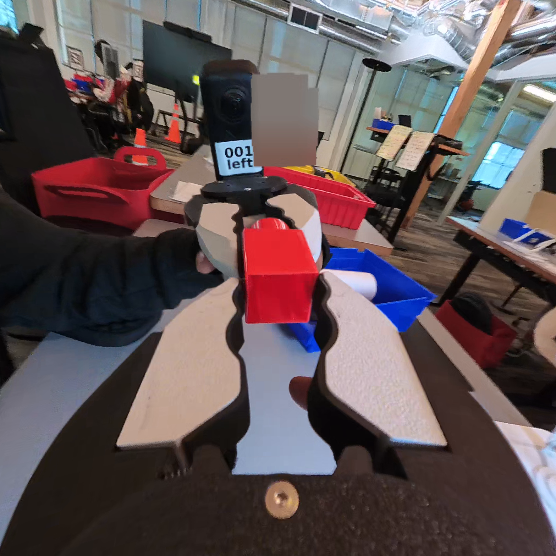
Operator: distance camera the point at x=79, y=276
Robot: About 356 mm.
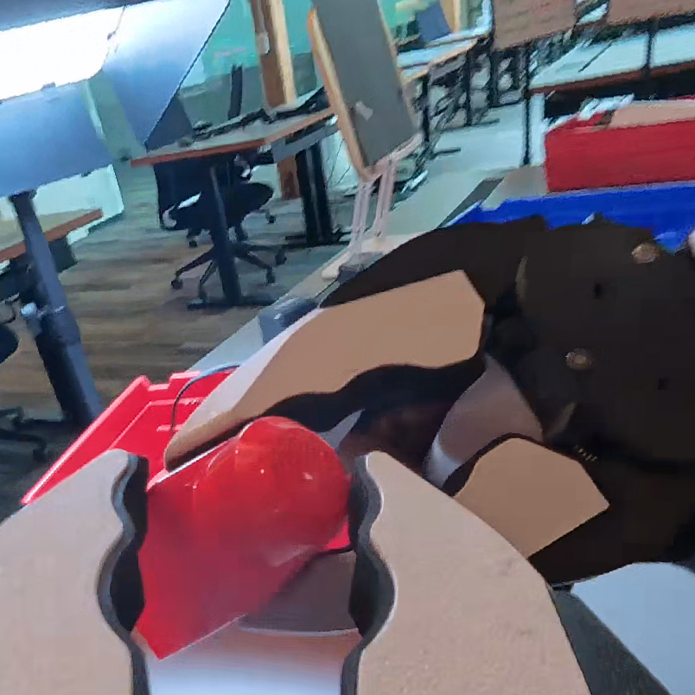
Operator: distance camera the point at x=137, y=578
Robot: About 97 mm.
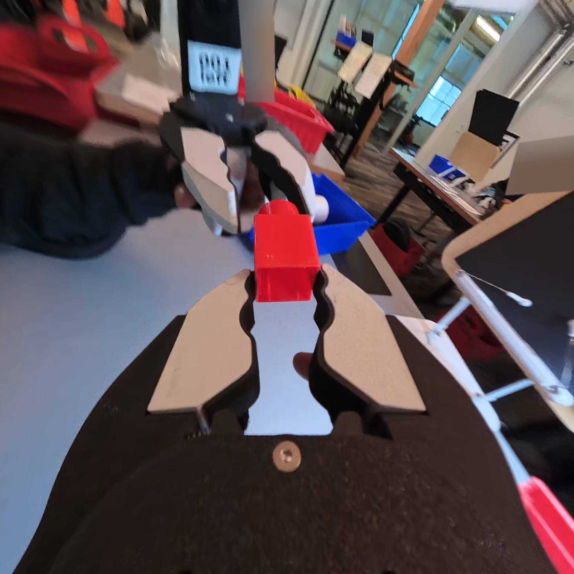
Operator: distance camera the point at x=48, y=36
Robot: About 751 mm.
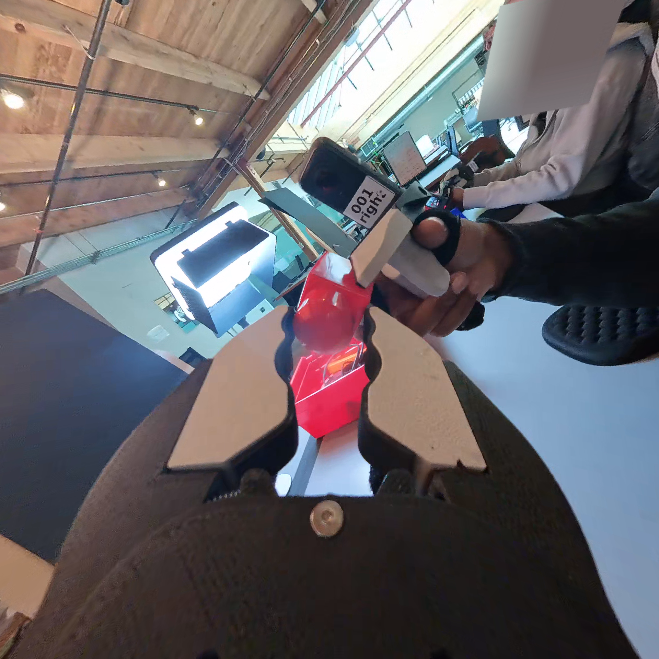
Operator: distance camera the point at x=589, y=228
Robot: About 235 mm.
